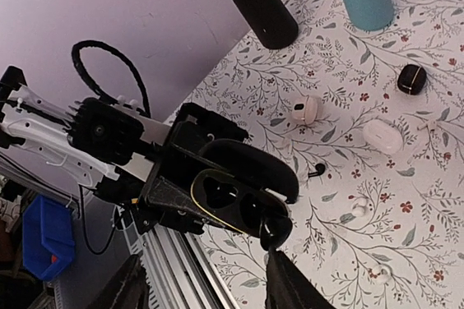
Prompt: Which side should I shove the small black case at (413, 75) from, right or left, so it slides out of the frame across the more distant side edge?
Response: Right.

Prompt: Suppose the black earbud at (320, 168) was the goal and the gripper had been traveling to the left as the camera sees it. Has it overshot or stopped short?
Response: Overshot.

